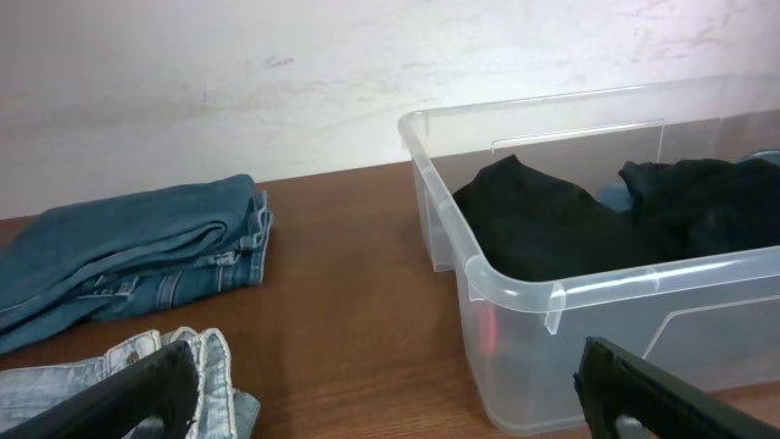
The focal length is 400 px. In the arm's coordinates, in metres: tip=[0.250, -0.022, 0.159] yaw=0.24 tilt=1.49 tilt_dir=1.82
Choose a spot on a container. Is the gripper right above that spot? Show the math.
Container: pixel (609, 293)
Spot straight below the gripper: below the image
Error right in the image: about 0.091 m
Error up in the image: about 0.064 m
Image right, in the arm's axes = (cos(yaw), sin(yaw)) = (cos(0.24), sin(0.24)) = (0.971, 0.238)
Image up, in the arm's axes = (-sin(yaw), cos(yaw)) = (-0.238, 0.971)
Move = error right * image right + error up * image up = 0.091 * (0.971, 0.238) + 0.064 * (-0.238, 0.971) = (0.073, 0.084) m
Target = tip + move = (0.250, -0.022) + (0.073, 0.084) = (0.323, 0.062) m
Distance to move = sqrt(0.073^2 + 0.084^2) = 0.111 m
Lined up (within 0.02 m)? 0.111 >= 0.02, so no
